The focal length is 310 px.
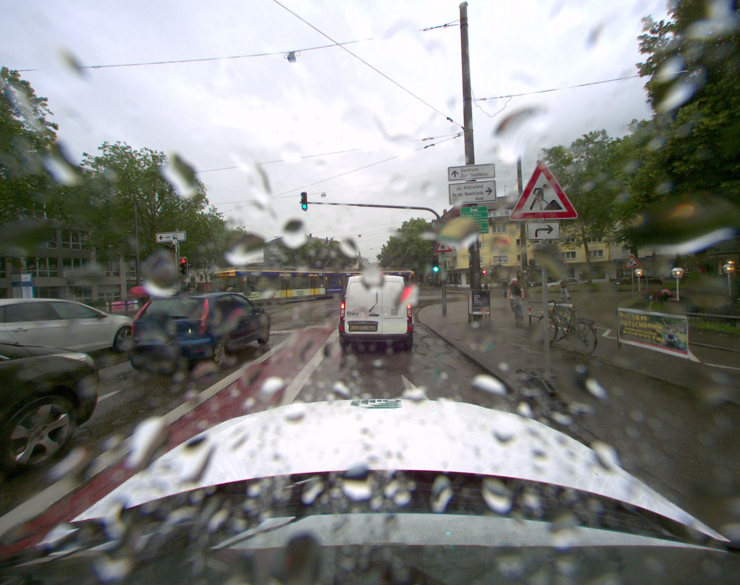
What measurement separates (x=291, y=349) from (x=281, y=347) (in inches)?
14.1

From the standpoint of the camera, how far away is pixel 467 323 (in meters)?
11.9

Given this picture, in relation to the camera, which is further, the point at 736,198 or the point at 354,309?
the point at 736,198

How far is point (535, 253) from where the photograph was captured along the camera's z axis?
175ft

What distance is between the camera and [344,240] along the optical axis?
694 cm

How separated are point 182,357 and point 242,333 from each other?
4.93 feet

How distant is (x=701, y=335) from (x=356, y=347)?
37.2 feet

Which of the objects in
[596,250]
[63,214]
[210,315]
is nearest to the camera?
[210,315]

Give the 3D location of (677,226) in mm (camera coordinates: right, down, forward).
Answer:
(15392, -3282, 15219)

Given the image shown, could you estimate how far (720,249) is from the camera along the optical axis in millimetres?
18673

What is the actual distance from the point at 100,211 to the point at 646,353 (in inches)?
2060

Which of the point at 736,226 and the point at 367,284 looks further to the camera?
the point at 736,226

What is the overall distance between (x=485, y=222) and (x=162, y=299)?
1022cm

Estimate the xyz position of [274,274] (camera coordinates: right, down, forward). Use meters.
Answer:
(-8.40, -1.58, 27.22)

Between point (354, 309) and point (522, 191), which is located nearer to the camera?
point (522, 191)

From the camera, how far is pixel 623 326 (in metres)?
5.46

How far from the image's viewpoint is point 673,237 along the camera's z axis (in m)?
15.7

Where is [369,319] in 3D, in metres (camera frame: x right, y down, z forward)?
(-0.01, 0.59, 6.98)

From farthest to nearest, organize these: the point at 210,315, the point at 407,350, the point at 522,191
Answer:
1. the point at 407,350
2. the point at 210,315
3. the point at 522,191

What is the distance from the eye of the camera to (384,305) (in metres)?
6.94

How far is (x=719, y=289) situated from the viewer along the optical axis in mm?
16804

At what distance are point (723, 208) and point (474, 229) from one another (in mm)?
12390

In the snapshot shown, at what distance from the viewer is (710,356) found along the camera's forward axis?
7.14 m
